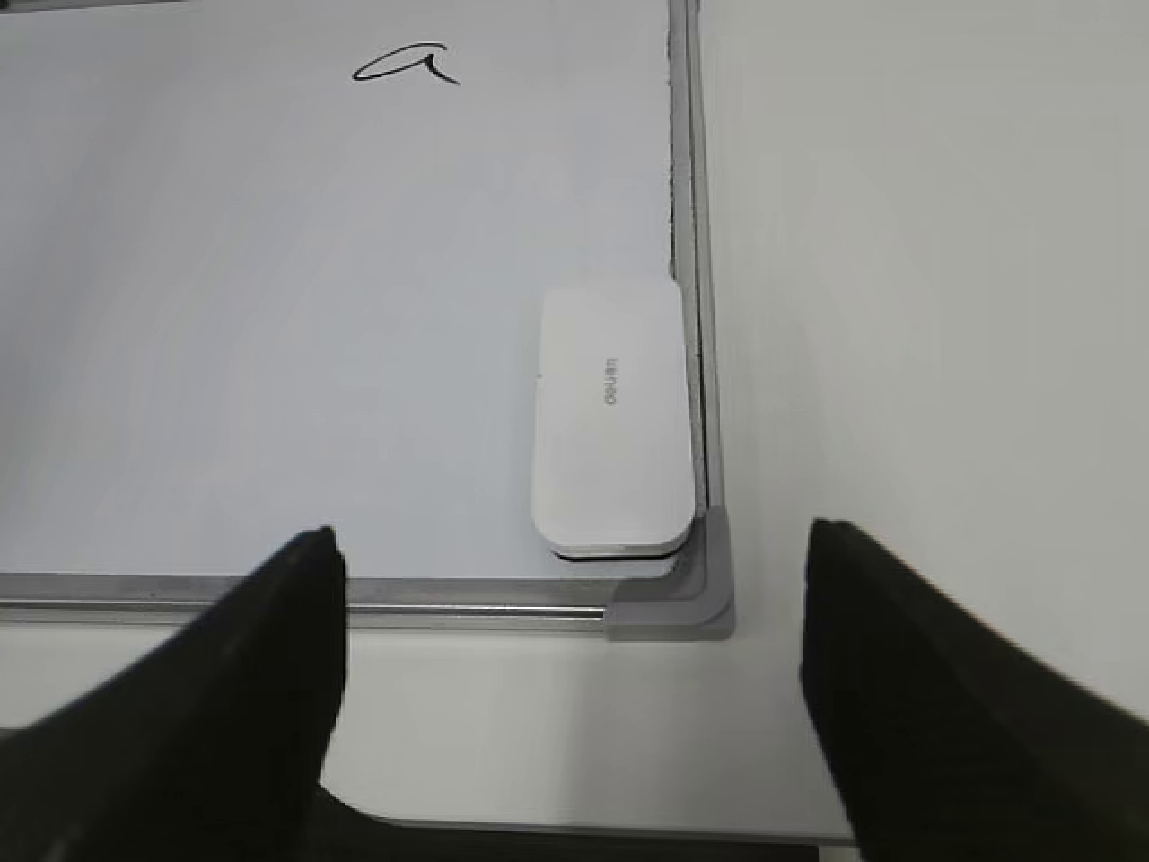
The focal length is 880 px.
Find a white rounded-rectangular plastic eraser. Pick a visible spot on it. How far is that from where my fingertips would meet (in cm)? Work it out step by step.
Where the fingertips would meet: at (570, 583), depth ≈ 12.1 cm
White rounded-rectangular plastic eraser: at (613, 483), depth ≈ 34.0 cm
Ahead = object depth - fingertip depth = 34.0 - 12.1 = 21.9 cm
Right of the fingertips ≈ 1.4 cm
Down from the fingertips ≈ 0.8 cm
Total distance = sqrt(ahead^2 + right^2 + down^2) = sqrt(21.9^2 + 1.4^2 + 0.8^2) = 22.0 cm
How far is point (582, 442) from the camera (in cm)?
35.2
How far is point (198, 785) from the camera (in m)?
0.075
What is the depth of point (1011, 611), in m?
0.334
